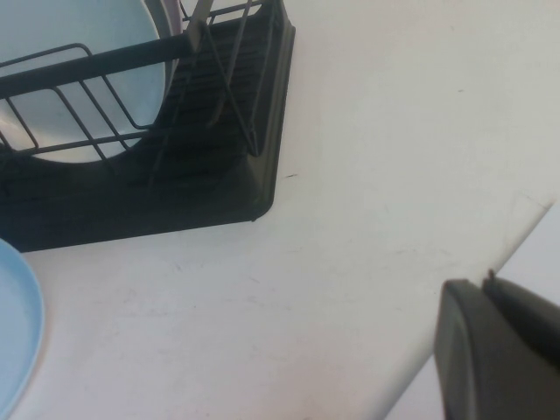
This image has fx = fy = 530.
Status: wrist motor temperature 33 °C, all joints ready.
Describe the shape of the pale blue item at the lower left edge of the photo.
The part in view has a smooth, rounded edge, like part of a circle.
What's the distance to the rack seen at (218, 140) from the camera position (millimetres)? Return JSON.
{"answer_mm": 374}
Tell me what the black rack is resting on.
a whitish flat surface
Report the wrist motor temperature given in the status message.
33 °C
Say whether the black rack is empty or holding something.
holding something
